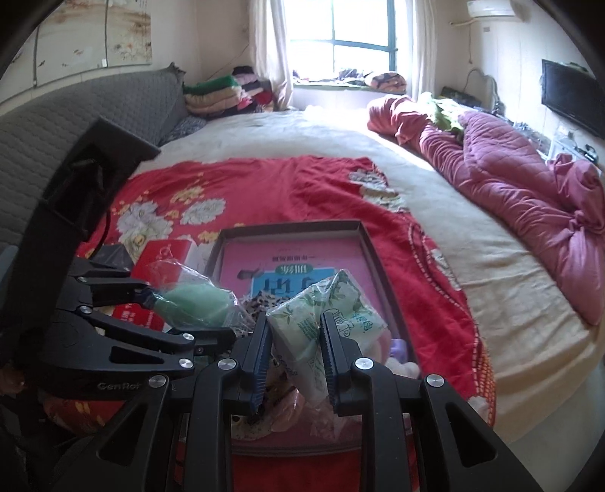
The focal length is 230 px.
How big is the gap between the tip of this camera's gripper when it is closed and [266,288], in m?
0.17

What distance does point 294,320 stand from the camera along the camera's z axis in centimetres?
11.4

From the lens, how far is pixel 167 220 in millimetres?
452

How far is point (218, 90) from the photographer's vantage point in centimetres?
144.2

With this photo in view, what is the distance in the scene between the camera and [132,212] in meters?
0.50

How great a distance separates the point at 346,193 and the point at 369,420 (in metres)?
0.44

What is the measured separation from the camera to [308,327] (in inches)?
4.57

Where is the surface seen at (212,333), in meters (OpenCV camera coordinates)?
(-0.056, 0.048, 0.140)

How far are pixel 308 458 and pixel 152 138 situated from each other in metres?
1.59

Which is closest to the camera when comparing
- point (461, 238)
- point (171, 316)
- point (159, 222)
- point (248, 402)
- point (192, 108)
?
point (248, 402)

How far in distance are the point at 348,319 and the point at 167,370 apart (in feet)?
0.32

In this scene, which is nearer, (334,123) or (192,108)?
(334,123)

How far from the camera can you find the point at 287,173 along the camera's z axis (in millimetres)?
568

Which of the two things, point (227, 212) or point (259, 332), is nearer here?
point (259, 332)

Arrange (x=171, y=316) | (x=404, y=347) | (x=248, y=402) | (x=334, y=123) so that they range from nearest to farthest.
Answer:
1. (x=248, y=402)
2. (x=171, y=316)
3. (x=404, y=347)
4. (x=334, y=123)

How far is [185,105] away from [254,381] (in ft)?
6.83

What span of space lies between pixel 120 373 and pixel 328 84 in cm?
305.5

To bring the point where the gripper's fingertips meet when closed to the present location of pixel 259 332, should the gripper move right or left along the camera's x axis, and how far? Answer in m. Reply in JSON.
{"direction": "left", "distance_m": 0.018}

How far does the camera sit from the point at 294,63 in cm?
239.4

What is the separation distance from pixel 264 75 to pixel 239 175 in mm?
2248

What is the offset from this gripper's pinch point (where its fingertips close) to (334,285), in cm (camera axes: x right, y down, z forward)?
(2.1, -2.1, 0.8)

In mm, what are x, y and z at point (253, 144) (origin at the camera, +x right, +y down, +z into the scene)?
(-175, -456, 839)

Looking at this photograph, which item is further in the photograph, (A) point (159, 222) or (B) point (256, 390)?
(A) point (159, 222)

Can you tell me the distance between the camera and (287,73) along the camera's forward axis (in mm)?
1916

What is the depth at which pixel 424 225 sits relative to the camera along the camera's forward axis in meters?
0.40

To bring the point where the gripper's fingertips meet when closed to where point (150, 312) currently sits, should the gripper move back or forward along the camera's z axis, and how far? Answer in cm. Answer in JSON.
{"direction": "forward", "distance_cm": 5.1}

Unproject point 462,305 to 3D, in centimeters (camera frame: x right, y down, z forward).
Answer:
(21.5, 6.1, 24.8)
